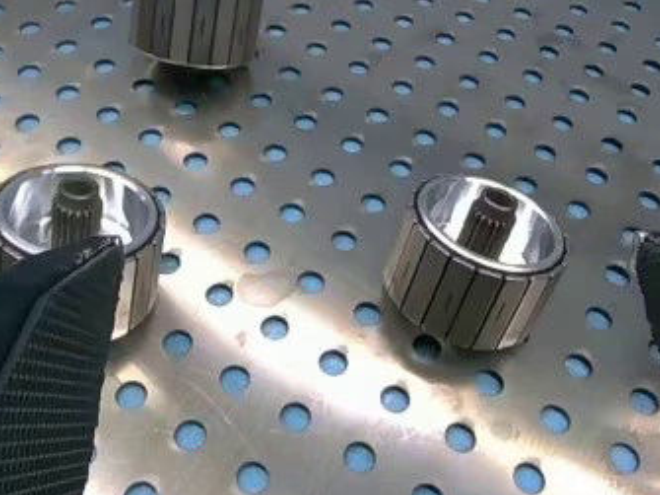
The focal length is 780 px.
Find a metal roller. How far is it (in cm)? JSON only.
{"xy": [473, 269], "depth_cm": 17.8}
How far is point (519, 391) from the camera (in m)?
0.192
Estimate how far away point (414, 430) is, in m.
0.182
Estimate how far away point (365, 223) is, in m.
0.225
